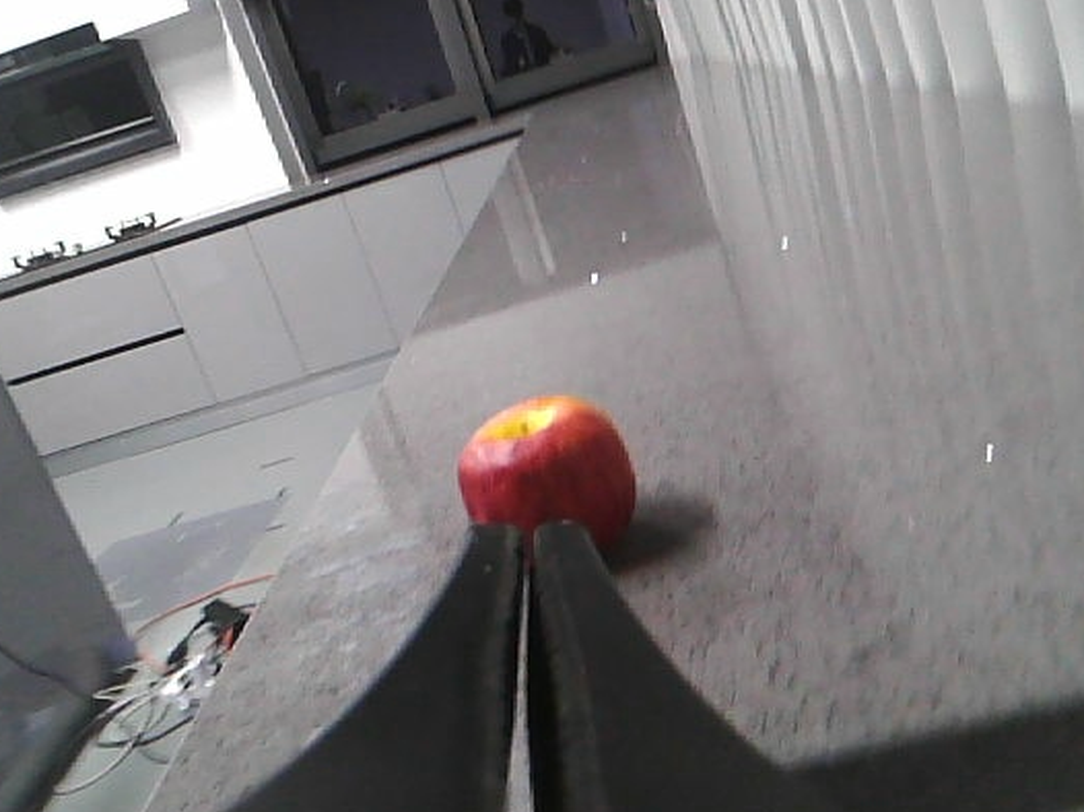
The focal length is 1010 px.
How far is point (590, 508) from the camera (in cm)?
39.6
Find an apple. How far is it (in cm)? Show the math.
Location: (545, 460)
Edges: (458, 462), (632, 476)
Span in pixels = sqrt((632 - 458)**2 + (476 - 462)**2) = 175 px
Physical span ~ 7.1 cm
Distance from the camera = focal length * physical span / span in pixels = 1010 * 7.1 / 175 = 41.0 cm
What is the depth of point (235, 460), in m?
3.75
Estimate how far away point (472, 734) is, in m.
0.08
